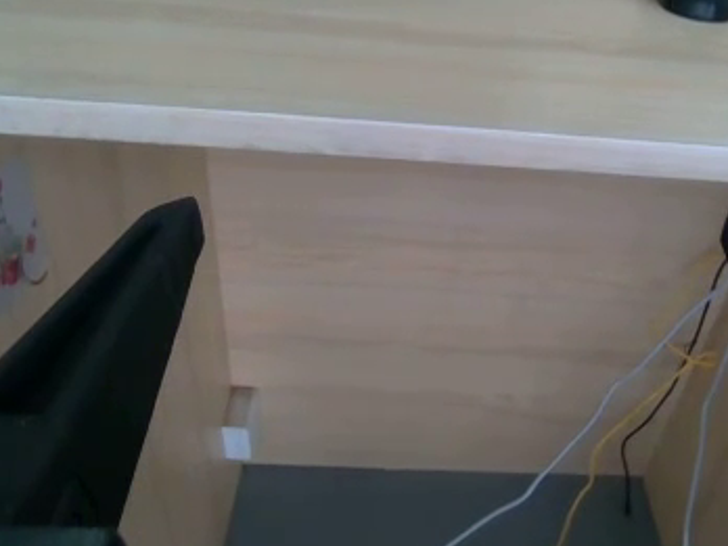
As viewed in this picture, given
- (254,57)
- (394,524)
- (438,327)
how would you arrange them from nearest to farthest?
(254,57) < (438,327) < (394,524)

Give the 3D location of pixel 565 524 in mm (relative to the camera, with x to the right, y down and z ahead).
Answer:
(334, 419, 1123)

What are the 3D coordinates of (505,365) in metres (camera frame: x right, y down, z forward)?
(0.213, 0.141, 1.030)

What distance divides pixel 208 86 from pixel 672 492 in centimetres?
104.7

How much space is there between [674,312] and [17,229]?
32.74 inches

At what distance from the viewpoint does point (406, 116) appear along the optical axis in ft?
1.022

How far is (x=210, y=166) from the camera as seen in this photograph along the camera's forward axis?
809mm

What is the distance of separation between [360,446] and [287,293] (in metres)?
0.375

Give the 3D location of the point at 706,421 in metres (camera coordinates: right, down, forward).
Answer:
(0.499, 0.219, 0.967)

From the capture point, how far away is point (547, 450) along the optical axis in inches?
46.03

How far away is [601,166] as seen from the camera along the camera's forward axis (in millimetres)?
311

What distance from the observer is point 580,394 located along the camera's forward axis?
1.067 metres

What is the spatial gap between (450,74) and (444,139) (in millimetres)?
58

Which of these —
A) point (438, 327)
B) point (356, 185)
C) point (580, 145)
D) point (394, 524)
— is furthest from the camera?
point (394, 524)

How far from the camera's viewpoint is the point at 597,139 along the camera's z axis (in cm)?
30.5

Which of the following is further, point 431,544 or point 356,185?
point 431,544

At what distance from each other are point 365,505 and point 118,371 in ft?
3.639

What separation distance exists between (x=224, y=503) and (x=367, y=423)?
0.830ft

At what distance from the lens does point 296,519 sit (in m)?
1.126

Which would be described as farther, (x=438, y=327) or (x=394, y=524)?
(x=394, y=524)

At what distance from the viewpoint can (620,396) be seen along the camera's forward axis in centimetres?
106.4

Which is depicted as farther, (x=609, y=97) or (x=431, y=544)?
(x=431, y=544)

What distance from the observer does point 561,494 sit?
3.771 ft
